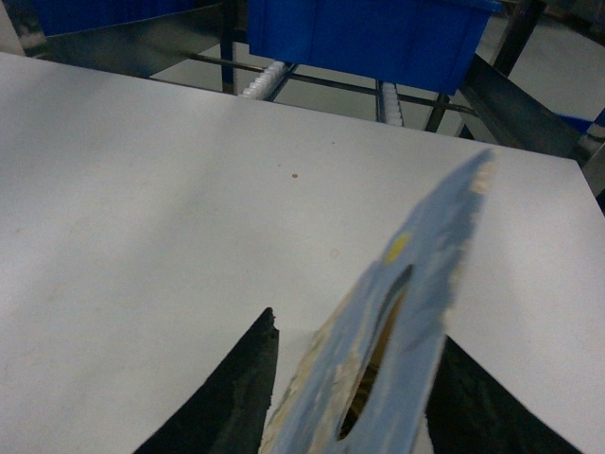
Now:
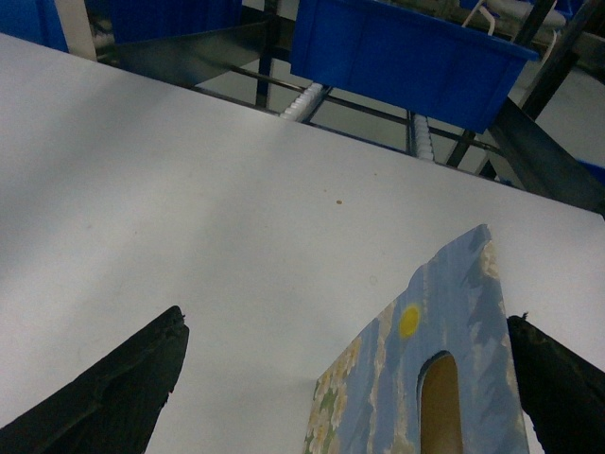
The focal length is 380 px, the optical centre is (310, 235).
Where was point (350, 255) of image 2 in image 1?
[309, 230]
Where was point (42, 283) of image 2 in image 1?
out of view
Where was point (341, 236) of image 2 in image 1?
[299, 211]
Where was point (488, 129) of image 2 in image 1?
[459, 89]
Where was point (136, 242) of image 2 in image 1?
[71, 242]
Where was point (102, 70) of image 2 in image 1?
[30, 64]
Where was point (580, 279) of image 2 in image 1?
[558, 228]
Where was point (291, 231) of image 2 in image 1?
[244, 211]
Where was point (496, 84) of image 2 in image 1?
[462, 41]
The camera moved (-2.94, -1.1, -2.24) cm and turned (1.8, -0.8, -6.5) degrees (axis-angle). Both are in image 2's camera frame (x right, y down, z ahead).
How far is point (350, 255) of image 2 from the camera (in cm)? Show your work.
In image 1: (309, 230)
Lens distortion: small
With the camera's turn undone = (309, 230) rotated by (-1.8, 0.8, 6.5) degrees = (314, 242)
Parallax in x = 314 − 350 = -36 px
Pixels from centre = 314 − 310 = 4 px
Depth = (focal length × move right − pixels from centre × move ahead) / parallax = (380 × (-2.94) − 4 × (-2.24)) / (-36) = (-1117.2 − (-8.96)) / (-36) = -1108.24 / (-36) = 30.8 cm
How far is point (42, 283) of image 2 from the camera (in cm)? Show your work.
In image 1: out of view, so can't triangulate
Depth ≈ 24.8 cm
